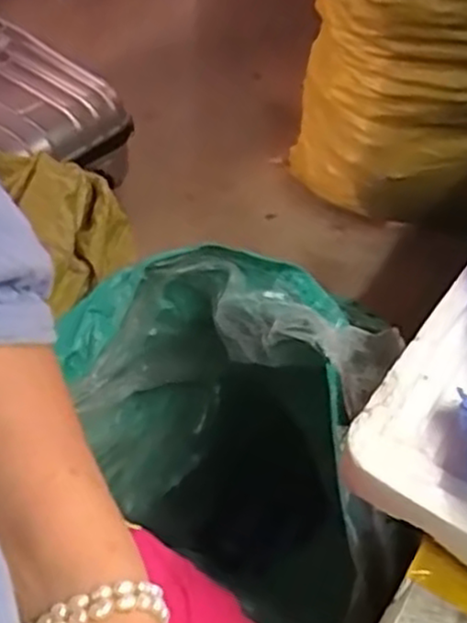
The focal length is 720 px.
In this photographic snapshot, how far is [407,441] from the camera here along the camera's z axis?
35.4 cm

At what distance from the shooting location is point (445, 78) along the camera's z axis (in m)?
1.15

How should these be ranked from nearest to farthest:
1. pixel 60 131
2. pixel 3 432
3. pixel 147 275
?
pixel 3 432 → pixel 147 275 → pixel 60 131

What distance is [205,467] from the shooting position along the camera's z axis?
2.768 ft

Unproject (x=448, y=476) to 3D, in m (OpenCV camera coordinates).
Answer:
(0.102, 0.079, 0.337)

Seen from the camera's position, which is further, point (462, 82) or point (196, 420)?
point (462, 82)

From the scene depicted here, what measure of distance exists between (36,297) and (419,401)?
0.20 m

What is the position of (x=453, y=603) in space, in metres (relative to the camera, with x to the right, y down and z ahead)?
(0.104, 0.139, 0.334)

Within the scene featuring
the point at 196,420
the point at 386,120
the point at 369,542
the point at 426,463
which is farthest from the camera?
the point at 386,120

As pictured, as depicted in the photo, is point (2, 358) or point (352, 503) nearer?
point (2, 358)

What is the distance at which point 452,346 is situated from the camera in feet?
1.29

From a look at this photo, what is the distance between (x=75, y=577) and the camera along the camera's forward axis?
250mm

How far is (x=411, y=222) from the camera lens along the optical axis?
53.61 inches

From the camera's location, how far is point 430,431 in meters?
0.36

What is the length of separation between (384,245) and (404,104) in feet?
0.96

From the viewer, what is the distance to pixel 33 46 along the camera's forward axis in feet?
5.03

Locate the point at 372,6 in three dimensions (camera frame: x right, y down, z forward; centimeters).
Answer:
(21.6, -46.8, 112.9)

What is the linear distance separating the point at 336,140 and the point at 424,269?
0.30 m

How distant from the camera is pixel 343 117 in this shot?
1.28m

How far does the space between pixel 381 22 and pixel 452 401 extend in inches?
36.35

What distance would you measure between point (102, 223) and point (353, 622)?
20.58 inches

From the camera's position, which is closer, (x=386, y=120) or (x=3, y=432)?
(x=3, y=432)

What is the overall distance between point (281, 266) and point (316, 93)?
906 mm
